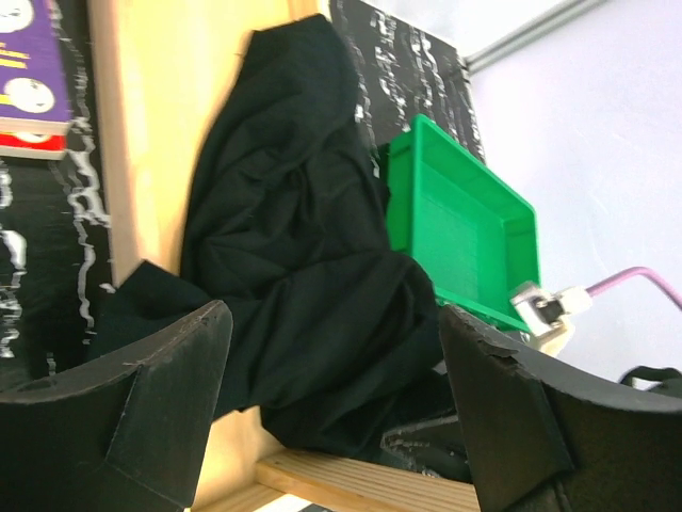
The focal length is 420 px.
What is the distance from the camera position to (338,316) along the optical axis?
1.175 ft

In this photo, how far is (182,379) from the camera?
0.333 feet

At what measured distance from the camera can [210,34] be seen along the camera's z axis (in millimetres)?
417

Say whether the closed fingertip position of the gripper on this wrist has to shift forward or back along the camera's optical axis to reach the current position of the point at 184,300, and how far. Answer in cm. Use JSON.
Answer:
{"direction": "forward", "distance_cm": 13.2}

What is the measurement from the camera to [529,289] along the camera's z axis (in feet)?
1.129

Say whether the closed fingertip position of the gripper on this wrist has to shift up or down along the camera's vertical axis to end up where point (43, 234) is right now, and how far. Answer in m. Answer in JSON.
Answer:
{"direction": "up", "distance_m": 0.038}

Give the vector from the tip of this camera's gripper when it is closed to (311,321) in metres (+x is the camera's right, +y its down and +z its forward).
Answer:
(-0.024, 0.033, 0.204)

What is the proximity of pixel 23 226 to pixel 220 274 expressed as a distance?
0.450 ft

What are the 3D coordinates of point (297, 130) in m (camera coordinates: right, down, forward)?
(-0.043, -0.124, 0.400)

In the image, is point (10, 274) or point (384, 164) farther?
point (384, 164)

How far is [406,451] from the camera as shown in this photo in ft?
1.100

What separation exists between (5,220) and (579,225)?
34.19 inches

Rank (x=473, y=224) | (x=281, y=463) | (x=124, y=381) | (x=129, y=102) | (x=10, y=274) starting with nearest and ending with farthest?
(x=124, y=381) < (x=10, y=274) < (x=129, y=102) < (x=281, y=463) < (x=473, y=224)

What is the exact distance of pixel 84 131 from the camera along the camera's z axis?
32.4 cm

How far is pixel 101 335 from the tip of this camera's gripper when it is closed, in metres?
0.155

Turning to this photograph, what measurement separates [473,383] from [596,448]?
0.055 metres

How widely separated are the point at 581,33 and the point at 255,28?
64.1 centimetres

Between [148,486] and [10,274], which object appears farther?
[10,274]

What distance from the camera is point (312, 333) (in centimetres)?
34.3

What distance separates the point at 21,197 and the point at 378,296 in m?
0.288

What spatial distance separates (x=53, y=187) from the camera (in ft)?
0.992

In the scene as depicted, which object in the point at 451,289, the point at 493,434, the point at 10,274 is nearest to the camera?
the point at 493,434

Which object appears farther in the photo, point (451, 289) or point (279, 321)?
point (451, 289)

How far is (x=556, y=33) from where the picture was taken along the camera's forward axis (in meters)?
0.790

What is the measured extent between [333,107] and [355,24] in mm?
267

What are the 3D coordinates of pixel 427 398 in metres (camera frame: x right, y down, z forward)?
(0.078, 0.127, 0.381)

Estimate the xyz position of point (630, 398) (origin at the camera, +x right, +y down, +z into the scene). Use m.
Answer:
(0.049, 0.024, 0.070)
